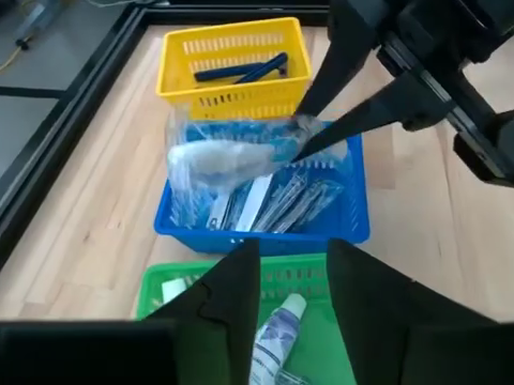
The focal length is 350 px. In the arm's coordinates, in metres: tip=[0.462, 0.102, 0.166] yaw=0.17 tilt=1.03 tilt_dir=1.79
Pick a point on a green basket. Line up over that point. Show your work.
Green basket: at (155, 289)
Where the gripper would land: (301, 373)
Error right in the image ≈ -0.092 m
Error up in the image ≈ 0.042 m
Image right, in the arm's axes = (cos(yaw), sin(yaw)) = (cos(0.17), sin(0.17)) = (0.986, 0.169)
Image up, in the arm's axes = (-sin(yaw), cos(yaw)) = (-0.169, 0.986)
Move = error right * image right + error up * image up = -0.092 * (0.986, 0.169) + 0.042 * (-0.169, 0.986) = (-0.098, 0.026) m
Goal = tip + move = (0.462, 0.102) + (-0.098, 0.026) = (0.364, 0.128) m
Distance to move = sqrt((-0.098)^2 + 0.026^2) = 0.101 m
Lined up already (within 0.02 m)? 0.101 >= 0.02, so no
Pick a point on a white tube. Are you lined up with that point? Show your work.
White tube: at (277, 332)
Where the gripper would land: (301, 373)
Error right in the image ≈ -0.013 m
Error up in the image ≈ 0.018 m
Image right, in the arm's axes = (cos(yaw), sin(yaw)) = (cos(0.17), sin(0.17)) = (0.986, 0.169)
Image up, in the arm's axes = (-sin(yaw), cos(yaw)) = (-0.169, 0.986)
Move = error right * image right + error up * image up = -0.013 * (0.986, 0.169) + 0.018 * (-0.169, 0.986) = (-0.016, 0.016) m
Goal = tip + move = (0.462, 0.102) + (-0.016, 0.016) = (0.446, 0.118) m
Distance to move = sqrt((-0.016)^2 + 0.016^2) = 0.023 m
Lined up (within 0.02 m)? 0.023 >= 0.02, so no
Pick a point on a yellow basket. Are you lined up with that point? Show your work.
Yellow basket: at (181, 48)
Where the gripper would land: (301, 373)
Error right in the image ≈ -0.115 m
Error up in the image ≈ 0.334 m
Image right, in the arm's axes = (cos(yaw), sin(yaw)) = (cos(0.17), sin(0.17)) = (0.986, 0.169)
Image up, in the arm's axes = (-sin(yaw), cos(yaw)) = (-0.169, 0.986)
Move = error right * image right + error up * image up = -0.115 * (0.986, 0.169) + 0.334 * (-0.169, 0.986) = (-0.170, 0.310) m
Goal = tip + move = (0.462, 0.102) + (-0.170, 0.310) = (0.292, 0.412) m
Distance to move = sqrt((-0.170)^2 + 0.310^2) = 0.354 m
Lined up (within 0.02 m)? 0.354 >= 0.02, so no
